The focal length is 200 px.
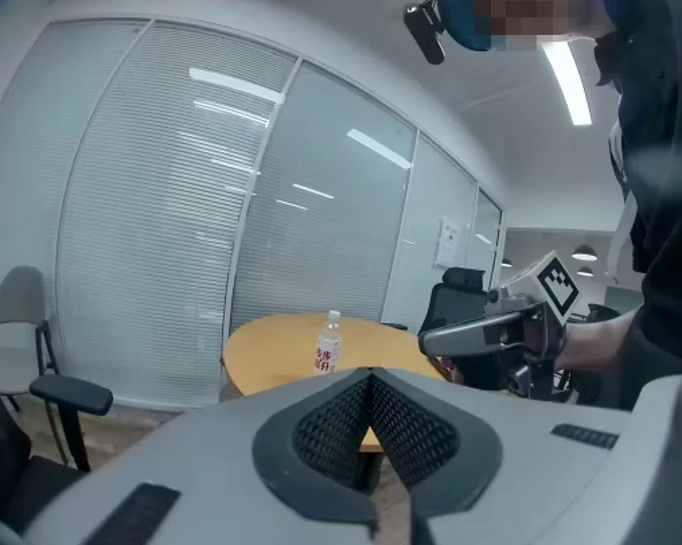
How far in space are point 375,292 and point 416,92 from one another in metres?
1.954

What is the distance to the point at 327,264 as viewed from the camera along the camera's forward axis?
1310mm

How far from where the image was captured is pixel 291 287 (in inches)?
48.28

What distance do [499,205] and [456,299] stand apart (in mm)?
2048

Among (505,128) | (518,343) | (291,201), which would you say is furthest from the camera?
(505,128)

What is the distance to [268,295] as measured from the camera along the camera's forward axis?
1.176 metres

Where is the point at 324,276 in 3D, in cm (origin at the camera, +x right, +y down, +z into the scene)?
(-10.5, 2.6, 131.1)

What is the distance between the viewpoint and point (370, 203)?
1.399 meters

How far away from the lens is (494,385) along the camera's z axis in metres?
0.167

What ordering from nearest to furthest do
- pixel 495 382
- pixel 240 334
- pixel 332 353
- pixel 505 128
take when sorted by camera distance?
pixel 495 382 → pixel 332 353 → pixel 240 334 → pixel 505 128

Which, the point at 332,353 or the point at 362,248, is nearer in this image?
the point at 332,353

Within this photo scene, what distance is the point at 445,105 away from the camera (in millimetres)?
1655

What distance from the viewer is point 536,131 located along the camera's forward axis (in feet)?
4.825

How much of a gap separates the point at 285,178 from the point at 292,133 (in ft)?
0.992

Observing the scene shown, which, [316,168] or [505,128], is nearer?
[316,168]

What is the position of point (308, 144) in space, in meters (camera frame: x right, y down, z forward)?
(-0.222, -0.812, 1.169)

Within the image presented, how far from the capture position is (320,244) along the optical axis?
127.8 centimetres

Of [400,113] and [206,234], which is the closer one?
[206,234]

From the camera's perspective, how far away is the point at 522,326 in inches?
5.56

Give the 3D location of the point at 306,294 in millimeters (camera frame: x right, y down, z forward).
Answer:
(-220, 135, 1270)

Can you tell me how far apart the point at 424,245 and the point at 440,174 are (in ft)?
2.496

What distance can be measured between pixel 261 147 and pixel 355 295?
1.121 m

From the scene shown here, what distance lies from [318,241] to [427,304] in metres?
1.170
